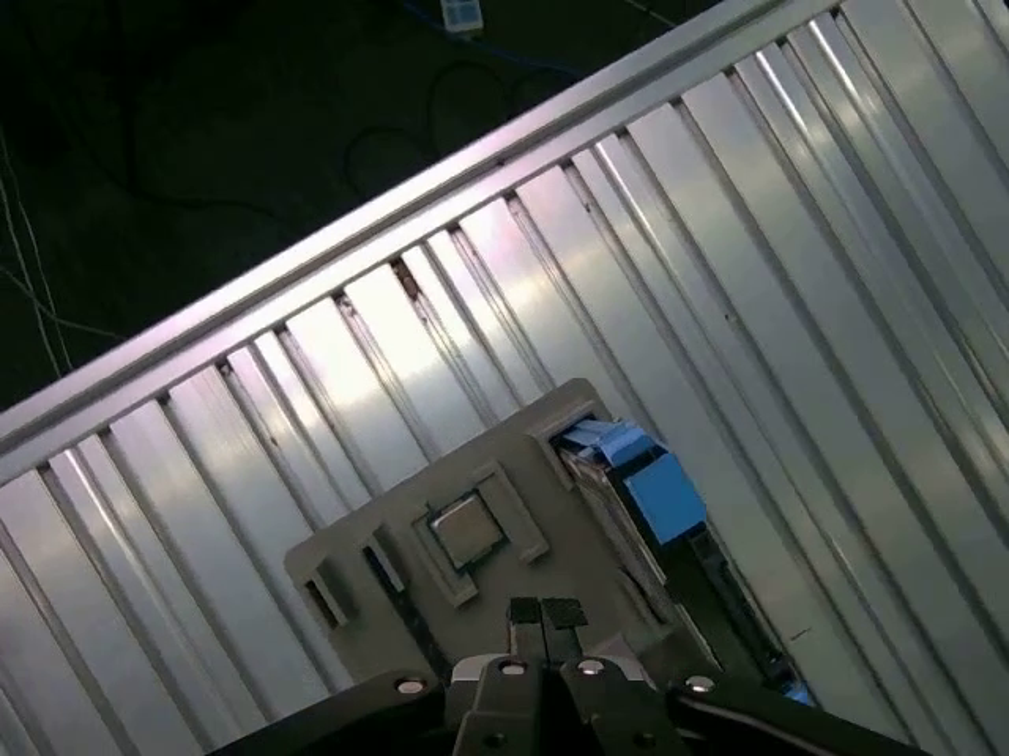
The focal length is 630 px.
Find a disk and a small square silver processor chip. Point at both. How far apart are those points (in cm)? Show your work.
Disk: at (647, 487), depth ~ 21.5 cm
Small square silver processor chip: at (461, 534), depth ~ 35.2 cm
Difference in the image plane ~ 8.8 cm
Depth difference = 35.2 - 21.5 = 13.7 cm
Straight-line distance = sqrt(difference in the image plane**2 + depth difference**2) = sqrt(8.8**2 + 13.7**2) = 16.3 cm
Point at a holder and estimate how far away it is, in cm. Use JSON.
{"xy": [475, 585], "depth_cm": 35.5}
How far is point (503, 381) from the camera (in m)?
0.375
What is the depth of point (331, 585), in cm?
34.3
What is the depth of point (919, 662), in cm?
37.8
